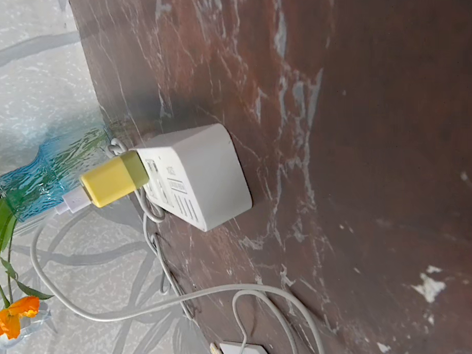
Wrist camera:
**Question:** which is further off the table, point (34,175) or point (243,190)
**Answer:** Point (34,175).

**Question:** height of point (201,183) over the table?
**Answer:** 2.5 cm.

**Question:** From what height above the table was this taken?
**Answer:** 7.7 cm.

